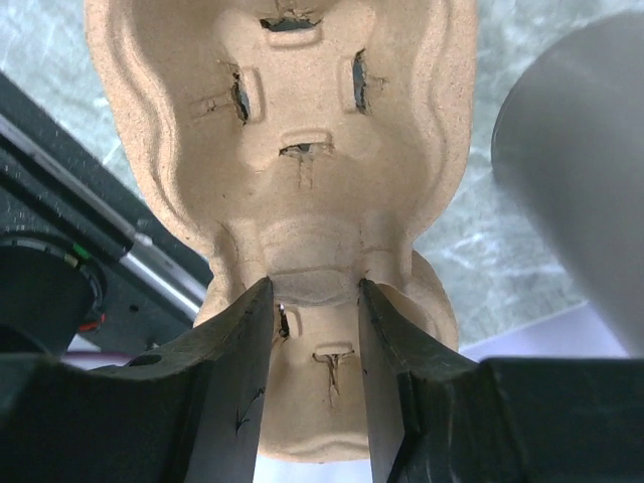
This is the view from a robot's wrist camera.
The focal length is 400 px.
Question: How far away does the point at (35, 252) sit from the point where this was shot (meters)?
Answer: 0.213

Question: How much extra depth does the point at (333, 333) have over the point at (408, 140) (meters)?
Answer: 0.039

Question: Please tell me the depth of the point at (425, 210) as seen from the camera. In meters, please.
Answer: 0.124

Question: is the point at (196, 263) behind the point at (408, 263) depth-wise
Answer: Yes.

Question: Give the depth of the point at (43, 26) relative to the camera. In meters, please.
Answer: 0.167

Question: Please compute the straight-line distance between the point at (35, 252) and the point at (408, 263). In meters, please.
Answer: 0.202

